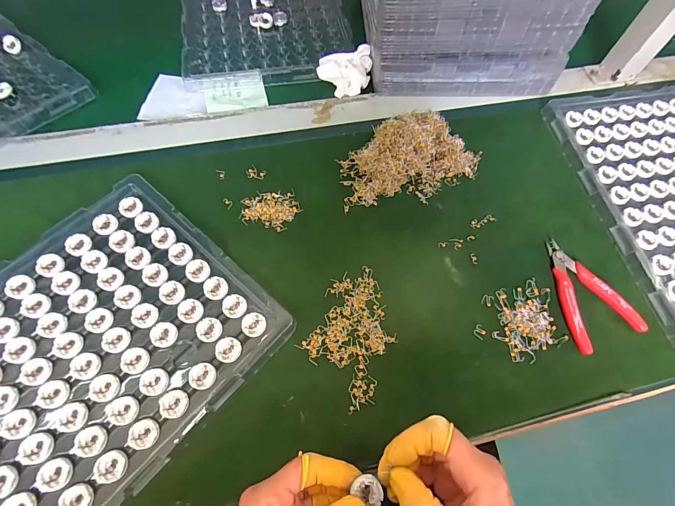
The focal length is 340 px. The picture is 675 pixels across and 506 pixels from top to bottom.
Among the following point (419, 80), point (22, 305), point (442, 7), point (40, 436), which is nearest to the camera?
point (40, 436)

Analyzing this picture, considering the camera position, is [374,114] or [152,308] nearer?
[152,308]

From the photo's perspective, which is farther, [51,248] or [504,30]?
[504,30]

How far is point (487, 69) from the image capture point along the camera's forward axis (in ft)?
1.486

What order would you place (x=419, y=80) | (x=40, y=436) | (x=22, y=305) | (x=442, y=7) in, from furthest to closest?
1. (x=419, y=80)
2. (x=442, y=7)
3. (x=22, y=305)
4. (x=40, y=436)

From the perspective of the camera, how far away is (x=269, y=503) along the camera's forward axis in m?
0.218

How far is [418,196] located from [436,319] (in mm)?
151

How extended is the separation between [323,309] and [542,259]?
0.257m

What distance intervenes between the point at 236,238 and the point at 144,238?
0.094 metres

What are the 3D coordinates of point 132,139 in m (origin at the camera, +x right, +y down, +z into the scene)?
(-0.256, -0.143, 0.433)

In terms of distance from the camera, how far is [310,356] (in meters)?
0.330

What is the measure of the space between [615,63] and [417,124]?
365 mm

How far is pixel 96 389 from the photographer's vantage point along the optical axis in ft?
0.999

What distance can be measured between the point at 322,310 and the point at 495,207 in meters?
0.245

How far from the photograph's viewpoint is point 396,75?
1.495ft

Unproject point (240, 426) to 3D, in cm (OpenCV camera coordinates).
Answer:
(-8.7, 15.7, 30.5)

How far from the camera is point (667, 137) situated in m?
0.450

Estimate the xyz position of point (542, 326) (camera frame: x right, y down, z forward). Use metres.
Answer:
(0.216, 0.077, 0.350)

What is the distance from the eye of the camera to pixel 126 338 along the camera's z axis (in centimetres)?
32.4

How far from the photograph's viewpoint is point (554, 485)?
88.3 centimetres

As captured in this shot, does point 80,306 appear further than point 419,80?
No

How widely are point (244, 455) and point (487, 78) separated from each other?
53.4 cm

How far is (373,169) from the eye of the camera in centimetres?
39.4
